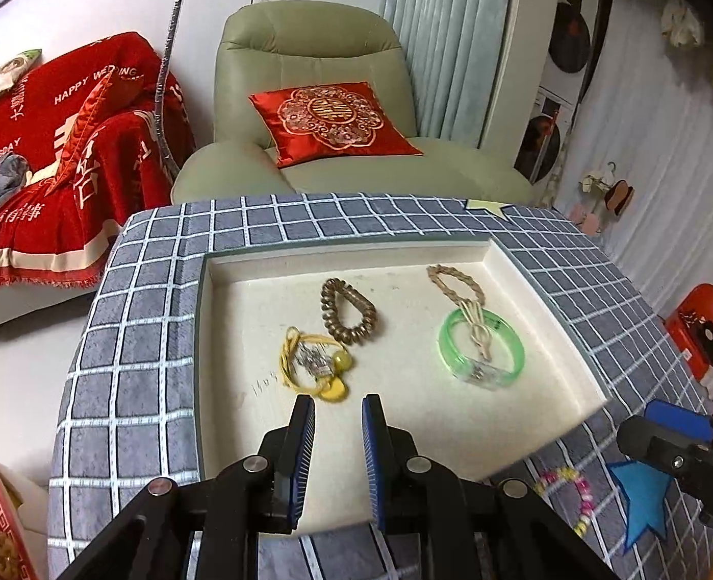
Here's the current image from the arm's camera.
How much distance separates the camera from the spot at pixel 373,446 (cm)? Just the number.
8.5
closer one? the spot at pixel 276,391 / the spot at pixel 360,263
spot at pixel 276,391
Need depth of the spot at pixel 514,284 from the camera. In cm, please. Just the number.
29.3
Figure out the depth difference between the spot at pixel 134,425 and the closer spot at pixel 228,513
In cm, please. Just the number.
10.5
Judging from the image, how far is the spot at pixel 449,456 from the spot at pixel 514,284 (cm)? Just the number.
19.4
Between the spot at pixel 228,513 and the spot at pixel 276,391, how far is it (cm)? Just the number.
14.3
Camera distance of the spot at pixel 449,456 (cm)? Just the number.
17.1
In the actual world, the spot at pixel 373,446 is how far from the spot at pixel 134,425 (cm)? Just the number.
17.1
